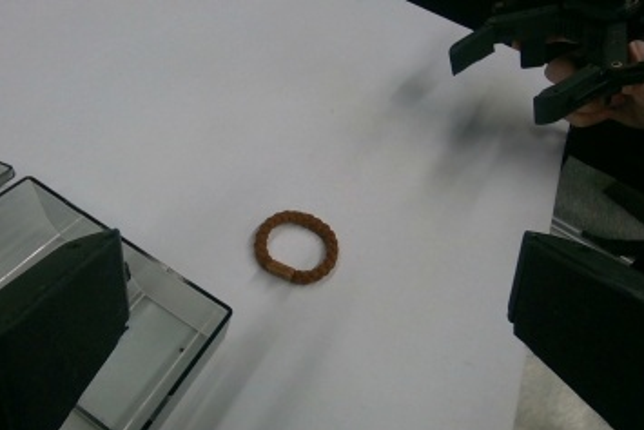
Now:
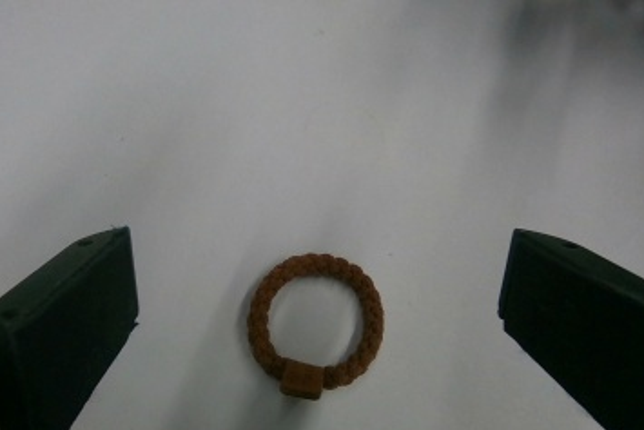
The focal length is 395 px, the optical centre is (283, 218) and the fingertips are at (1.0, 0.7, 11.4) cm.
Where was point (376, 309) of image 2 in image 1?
[334, 247]
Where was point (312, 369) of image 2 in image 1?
[290, 267]
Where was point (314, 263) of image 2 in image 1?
[299, 216]
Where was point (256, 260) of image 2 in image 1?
[266, 212]
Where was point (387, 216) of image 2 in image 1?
[351, 206]
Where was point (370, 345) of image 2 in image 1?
[326, 264]
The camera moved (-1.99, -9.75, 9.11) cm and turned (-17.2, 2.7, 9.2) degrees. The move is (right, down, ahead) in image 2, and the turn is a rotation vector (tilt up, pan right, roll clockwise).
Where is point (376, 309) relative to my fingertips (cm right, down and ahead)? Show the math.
Match in image 1: (334, 247)
Lens distortion: small
With the camera's turn undone = (334, 247) rotated by (17.2, -2.7, -9.2) degrees = (311, 120)
Parallax in y = 120 - 309 = -189 px
Pixels from centre = 120 - 218 = -98 px
Depth = (focal length * move down - pixels from centre * move ahead) / parallax = (395 * (-9.75) - (-98) * 9.11) / (-189) = (-3851.25 - (-892.78)) / (-189) = -2958.47 / (-189) = 15.7 cm
Right of the camera = (x - centre x) * depth / focal length = (376 - 283) * 15.7 / 395 = 3.7 cm
Down from the camera = (y - centre y) * depth / focal length = (309 - 218) * 15.7 / 395 = 3.6 cm
Offset = (right, down, depth) - fingertips = (3.7, 3.6, 15.7) - (1.0, 0.7, 11.4) = (2.7, 2.9, 4.3) cm
Would the fingertips close on that exact spot? no
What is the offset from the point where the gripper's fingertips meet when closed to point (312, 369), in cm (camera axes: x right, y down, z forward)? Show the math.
Match in image 1: (290, 267)
Lens distortion: small
With the camera's turn undone = (290, 267) rotated by (17.2, -2.7, -9.2) degrees = (269, 148)
Parallax in y = 148 - 369 = -221 px
Pixels from centre = 148 - 218 = -70 px
Depth = (focal length * move down - pixels from centre * move ahead) / parallax = (395 * (-9.75) - (-70) * 9.11) / (-221) = (-3851.25 - (-637.7)) / (-221) = -3213.55 / (-221) = 14.5 cm
Right of the camera = (x - centre x) * depth / focal length = (312 - 283) * 14.5 / 395 = 1.1 cm
Down from the camera = (y - centre y) * depth / focal length = (369 - 218) * 14.5 / 395 = 5.5 cm
Offset = (right, down, depth) - fingertips = (1.1, 5.5, 14.5) - (1.0, 0.7, 11.4) = (0.1, 4.8, 3.1) cm
Would the fingertips close on that exact spot? no
